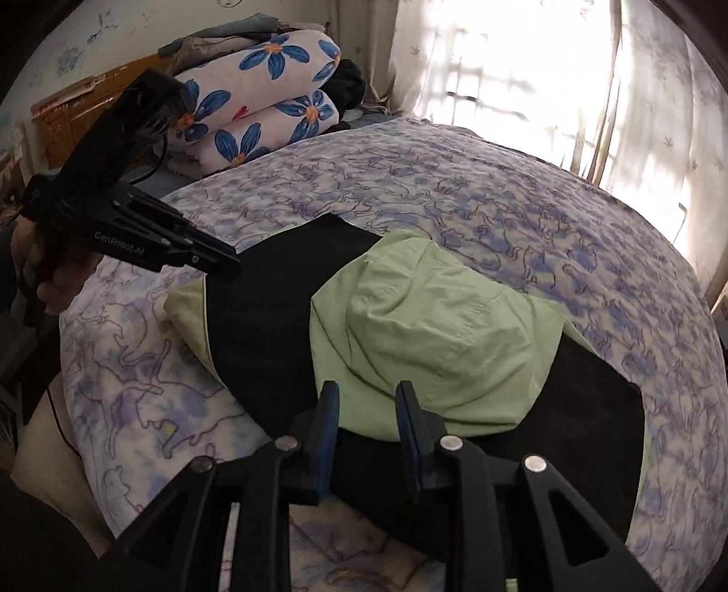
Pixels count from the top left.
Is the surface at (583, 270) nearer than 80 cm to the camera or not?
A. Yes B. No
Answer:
A
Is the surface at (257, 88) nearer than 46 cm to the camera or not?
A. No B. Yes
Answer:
A
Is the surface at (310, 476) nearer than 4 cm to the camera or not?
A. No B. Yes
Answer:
A
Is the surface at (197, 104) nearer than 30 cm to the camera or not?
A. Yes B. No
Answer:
B
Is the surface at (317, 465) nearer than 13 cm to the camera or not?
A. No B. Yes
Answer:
B
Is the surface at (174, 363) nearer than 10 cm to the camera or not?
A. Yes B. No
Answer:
B
